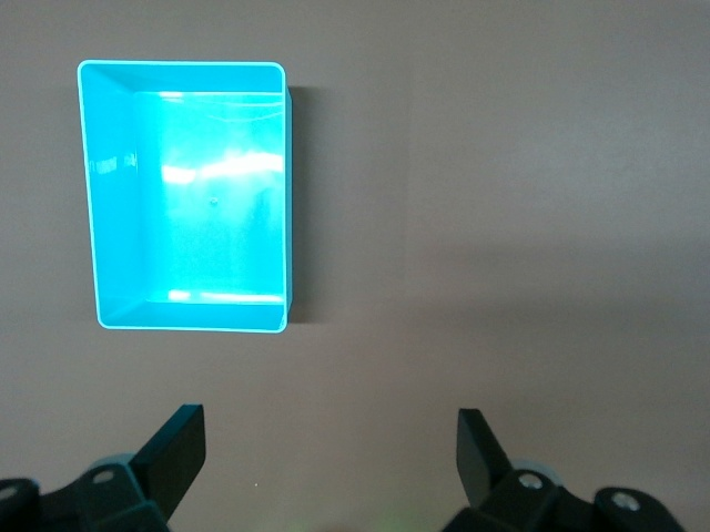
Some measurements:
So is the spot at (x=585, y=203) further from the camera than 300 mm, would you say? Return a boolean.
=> True
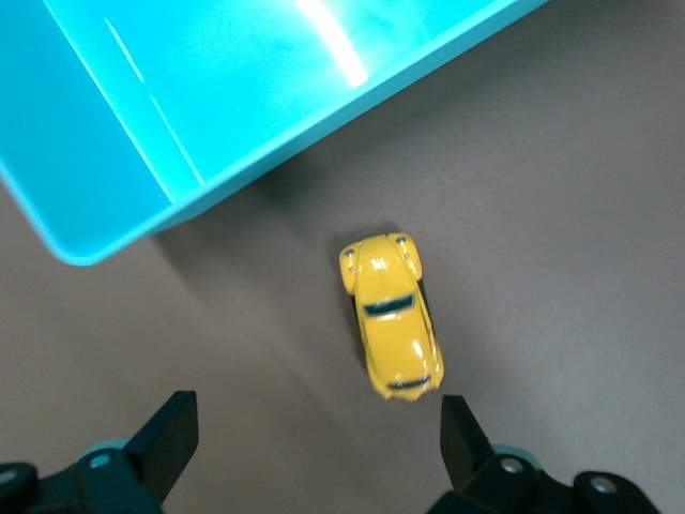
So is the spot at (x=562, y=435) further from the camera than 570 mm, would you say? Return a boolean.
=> False
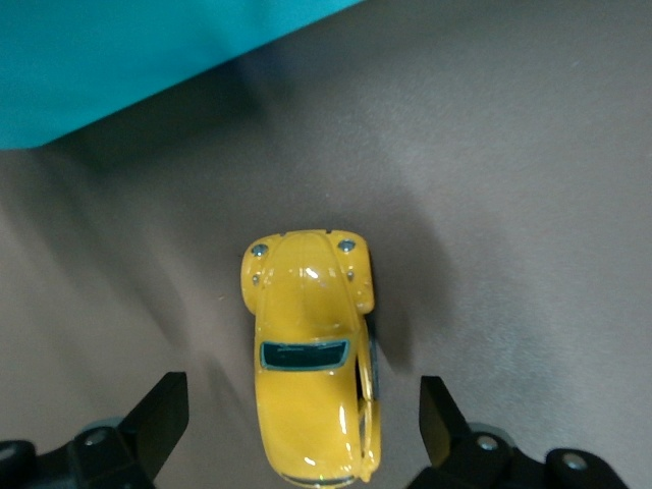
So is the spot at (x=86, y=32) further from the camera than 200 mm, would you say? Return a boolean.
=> False
